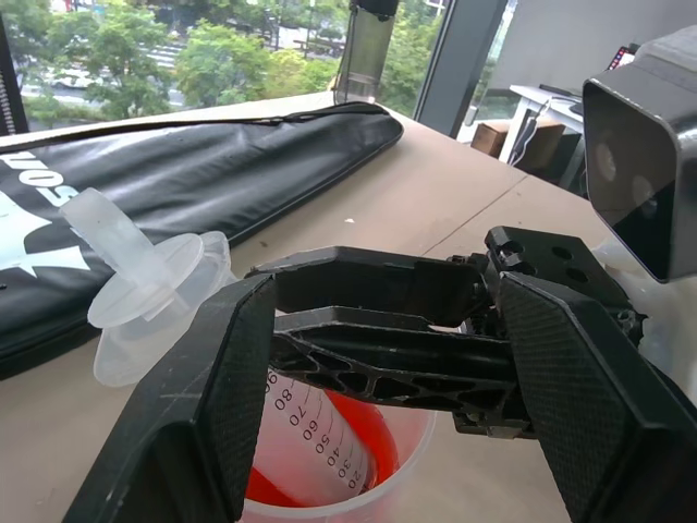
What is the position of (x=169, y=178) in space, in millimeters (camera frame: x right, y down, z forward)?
(-146, -68, 338)

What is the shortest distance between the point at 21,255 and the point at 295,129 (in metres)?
0.306

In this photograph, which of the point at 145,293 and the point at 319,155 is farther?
the point at 319,155

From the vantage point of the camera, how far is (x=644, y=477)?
0.060 metres

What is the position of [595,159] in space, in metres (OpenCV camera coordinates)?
(0.060, -0.026, 0.106)

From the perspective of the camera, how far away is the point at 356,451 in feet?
0.567

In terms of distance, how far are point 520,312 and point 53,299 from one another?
24.4cm

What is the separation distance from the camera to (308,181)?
16.45 inches

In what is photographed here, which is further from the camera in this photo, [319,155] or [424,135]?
[424,135]

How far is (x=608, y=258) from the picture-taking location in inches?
5.16

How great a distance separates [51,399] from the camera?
0.210m

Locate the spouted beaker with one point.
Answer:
(328, 510)

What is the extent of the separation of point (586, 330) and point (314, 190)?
0.360 metres

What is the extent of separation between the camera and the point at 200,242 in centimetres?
14.1

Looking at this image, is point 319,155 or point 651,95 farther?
point 319,155

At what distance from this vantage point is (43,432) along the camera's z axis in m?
0.197

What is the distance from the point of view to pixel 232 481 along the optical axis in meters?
0.066

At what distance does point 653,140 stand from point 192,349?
0.095 meters
